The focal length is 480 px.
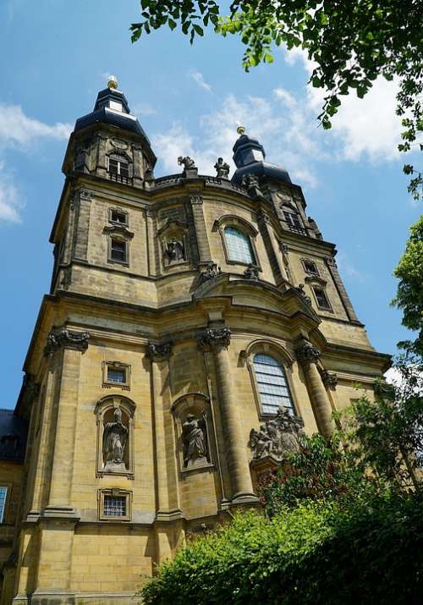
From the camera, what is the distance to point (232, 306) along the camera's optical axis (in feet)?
70.6

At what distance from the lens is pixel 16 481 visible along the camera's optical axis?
24.1 meters

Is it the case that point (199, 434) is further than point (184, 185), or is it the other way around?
point (184, 185)

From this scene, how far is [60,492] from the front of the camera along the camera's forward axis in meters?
15.6

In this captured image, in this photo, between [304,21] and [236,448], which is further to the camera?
[236,448]

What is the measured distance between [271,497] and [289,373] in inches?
301

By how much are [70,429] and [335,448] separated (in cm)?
907

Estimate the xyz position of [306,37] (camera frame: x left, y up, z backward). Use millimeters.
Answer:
(-1650, 4589, -8398)

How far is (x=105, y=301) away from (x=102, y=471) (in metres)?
7.15

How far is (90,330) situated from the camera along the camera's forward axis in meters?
20.0

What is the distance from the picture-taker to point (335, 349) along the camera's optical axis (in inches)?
1017

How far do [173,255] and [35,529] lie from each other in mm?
14160

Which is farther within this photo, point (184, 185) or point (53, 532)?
point (184, 185)

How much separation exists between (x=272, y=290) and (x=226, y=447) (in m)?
8.49

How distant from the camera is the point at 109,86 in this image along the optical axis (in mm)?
42094

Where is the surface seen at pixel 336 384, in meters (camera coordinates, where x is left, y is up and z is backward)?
(-6.33, -4.16, -24.59)

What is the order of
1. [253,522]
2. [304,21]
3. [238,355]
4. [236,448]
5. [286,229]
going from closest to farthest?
[304,21] < [253,522] < [236,448] < [238,355] < [286,229]

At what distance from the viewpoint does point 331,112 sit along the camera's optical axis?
28.7ft

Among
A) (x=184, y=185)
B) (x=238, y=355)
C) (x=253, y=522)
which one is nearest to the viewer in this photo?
(x=253, y=522)

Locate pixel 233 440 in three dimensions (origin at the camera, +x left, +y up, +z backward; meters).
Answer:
(-0.82, -5.02, -17.66)

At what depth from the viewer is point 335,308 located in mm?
29500

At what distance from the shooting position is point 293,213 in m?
35.6

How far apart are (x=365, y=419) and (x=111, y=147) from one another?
2298 centimetres
